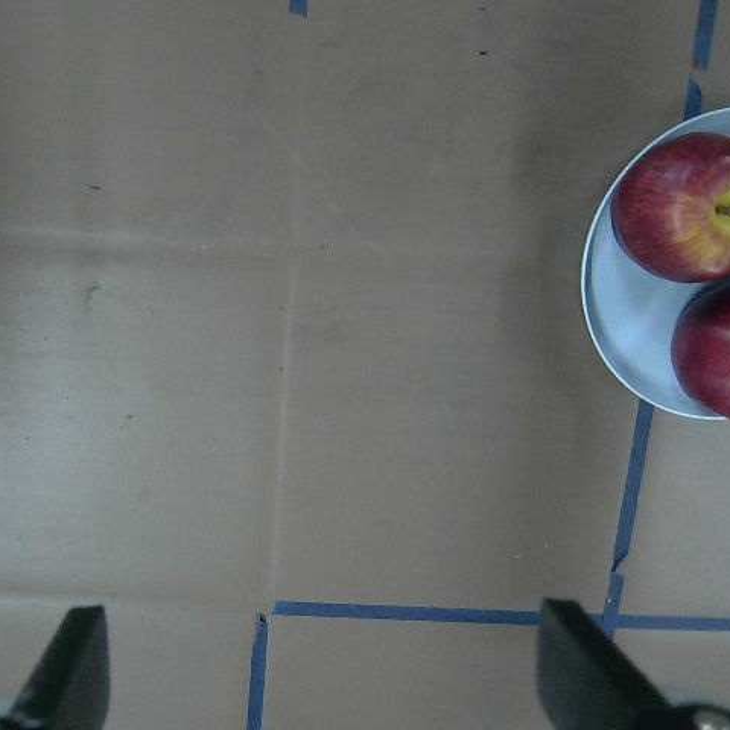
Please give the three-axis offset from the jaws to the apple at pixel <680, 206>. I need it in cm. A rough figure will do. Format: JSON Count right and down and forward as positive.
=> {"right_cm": 20, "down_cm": -12, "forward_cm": 21}
